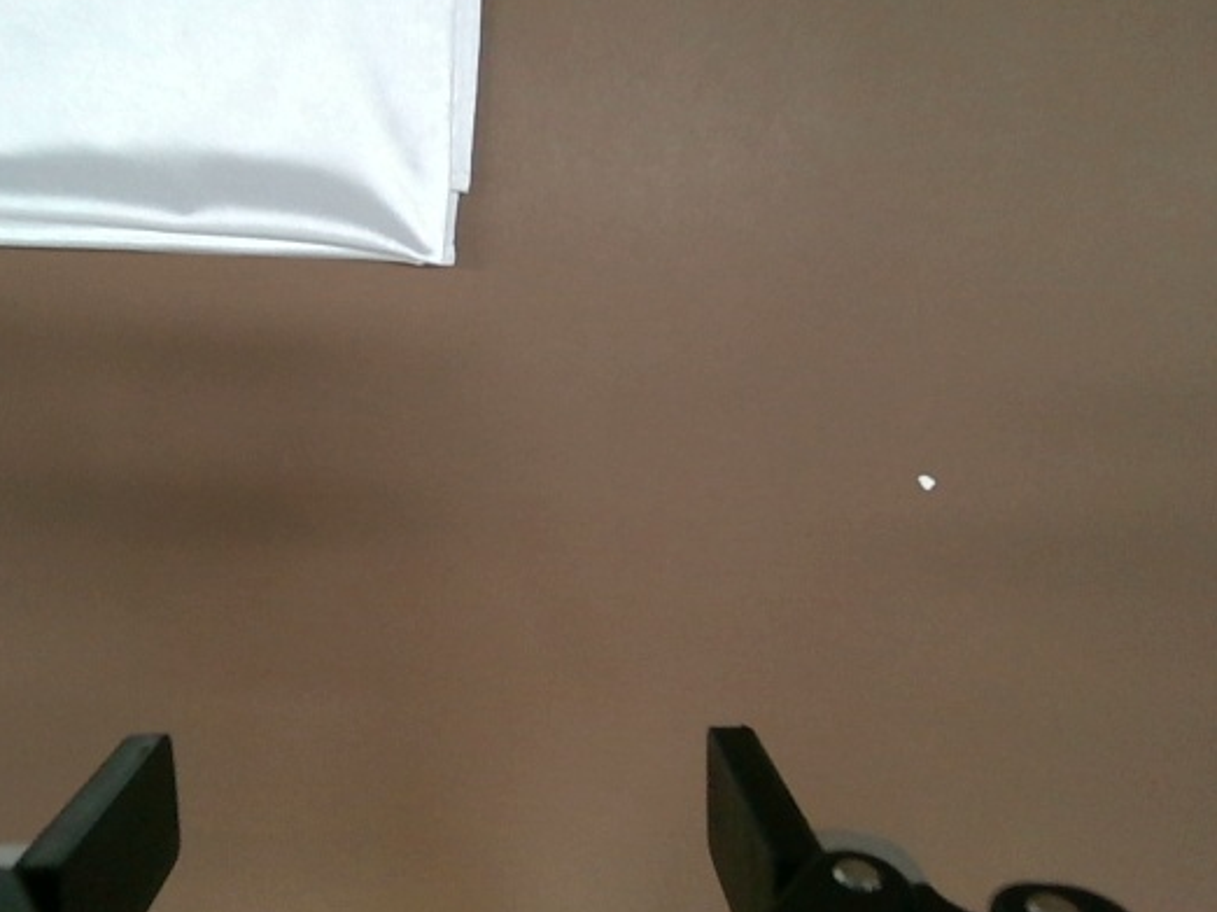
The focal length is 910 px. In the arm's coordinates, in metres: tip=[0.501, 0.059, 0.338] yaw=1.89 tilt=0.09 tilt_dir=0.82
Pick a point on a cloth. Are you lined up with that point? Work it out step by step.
Cloth: pixel (190, 50)
Where the gripper would land: (450, 402)
Offset right in the image ≈ -0.125 m
Offset up in the image ≈ 0.182 m
Image right, in the arm's axes = (cos(yaw), sin(yaw)) = (cos(1.89), sin(1.89)) = (-0.314, 0.949)
Image up, in the arm's axes = (-sin(yaw), cos(yaw)) = (-0.949, -0.314)
Move = offset right × image right + offset up × image up = -0.125 × (-0.314, 0.949) + 0.182 × (-0.949, -0.314) = (-0.133, -0.176) m
New position = tip + move = (0.501, 0.059) + (-0.133, -0.176) = (0.368, -0.117) m
Length of the move = √((-0.133)² + (-0.176)²) = 0.221 m
Lined up (within 0.02 m)? 0.221 ≥ 0.02, so no
